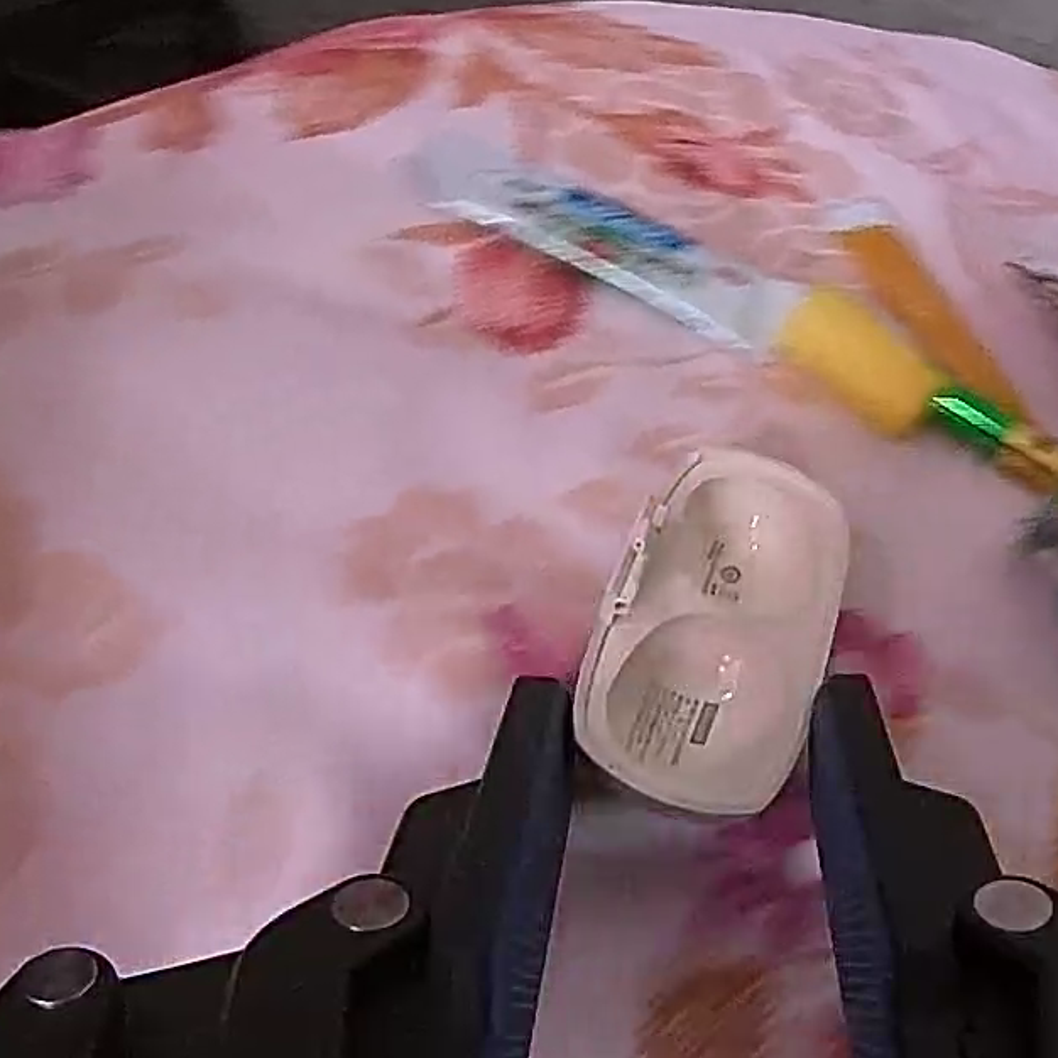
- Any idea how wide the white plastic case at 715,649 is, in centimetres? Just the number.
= 2.9
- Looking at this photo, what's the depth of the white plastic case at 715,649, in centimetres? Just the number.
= 12.5
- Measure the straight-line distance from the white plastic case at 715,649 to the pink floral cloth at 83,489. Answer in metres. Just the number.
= 0.085
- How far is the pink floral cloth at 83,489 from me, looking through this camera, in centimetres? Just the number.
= 12.1
